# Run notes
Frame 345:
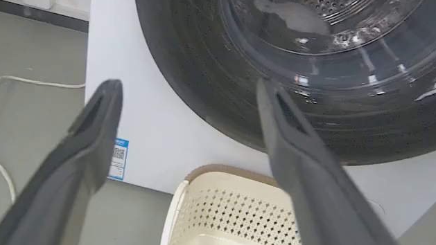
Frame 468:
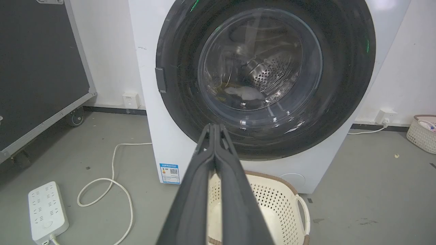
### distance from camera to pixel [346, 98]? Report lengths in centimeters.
38.2 centimetres or so.

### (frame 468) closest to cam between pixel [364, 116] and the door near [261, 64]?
The door near [261, 64] is nearer.

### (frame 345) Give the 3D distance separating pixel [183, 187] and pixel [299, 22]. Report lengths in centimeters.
Straight line: 29.3 centimetres.

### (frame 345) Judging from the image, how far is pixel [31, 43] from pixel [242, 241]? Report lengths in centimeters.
That's roughly 80.4 centimetres.

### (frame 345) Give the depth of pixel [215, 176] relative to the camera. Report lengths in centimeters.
Approximately 58.0 centimetres.

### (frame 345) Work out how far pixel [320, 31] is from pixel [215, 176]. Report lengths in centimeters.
28.3 centimetres

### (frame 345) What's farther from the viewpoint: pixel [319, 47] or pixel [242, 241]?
Farther: pixel [242, 241]

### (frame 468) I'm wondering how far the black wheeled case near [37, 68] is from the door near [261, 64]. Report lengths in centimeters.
My estimate is 95.4 centimetres.

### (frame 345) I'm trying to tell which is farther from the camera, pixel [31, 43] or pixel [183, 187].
pixel [31, 43]

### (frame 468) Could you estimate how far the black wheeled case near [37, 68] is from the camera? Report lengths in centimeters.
It's about 70.0 centimetres away.

